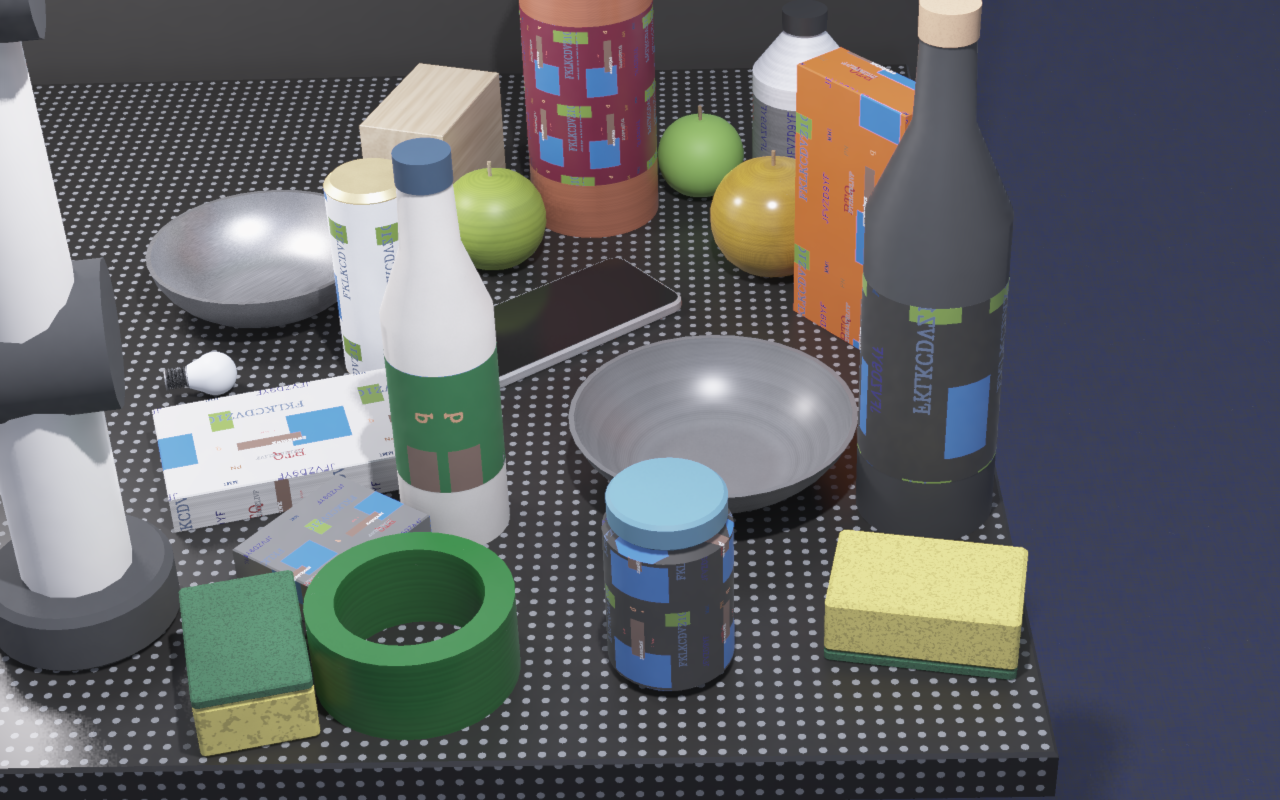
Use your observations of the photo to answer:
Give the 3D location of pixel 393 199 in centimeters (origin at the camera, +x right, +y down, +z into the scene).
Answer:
(-14.3, -11.7, 125.9)

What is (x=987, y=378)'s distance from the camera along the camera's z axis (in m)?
1.137

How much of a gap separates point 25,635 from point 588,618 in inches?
11.36

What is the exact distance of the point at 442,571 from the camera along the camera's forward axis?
112.0cm

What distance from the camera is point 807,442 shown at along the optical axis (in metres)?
1.248

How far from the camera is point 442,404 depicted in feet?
3.728

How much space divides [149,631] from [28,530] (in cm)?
8.3

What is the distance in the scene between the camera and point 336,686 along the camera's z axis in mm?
1064

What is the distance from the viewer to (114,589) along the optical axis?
3.661 ft

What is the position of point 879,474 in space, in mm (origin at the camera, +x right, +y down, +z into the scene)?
(130, 40, 1175)

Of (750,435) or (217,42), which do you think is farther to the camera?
(217,42)

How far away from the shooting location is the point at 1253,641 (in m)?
2.135

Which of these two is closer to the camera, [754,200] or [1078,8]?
[754,200]

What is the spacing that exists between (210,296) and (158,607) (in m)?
0.342

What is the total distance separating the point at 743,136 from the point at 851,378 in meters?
0.330

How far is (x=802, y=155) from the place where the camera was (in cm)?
132.0
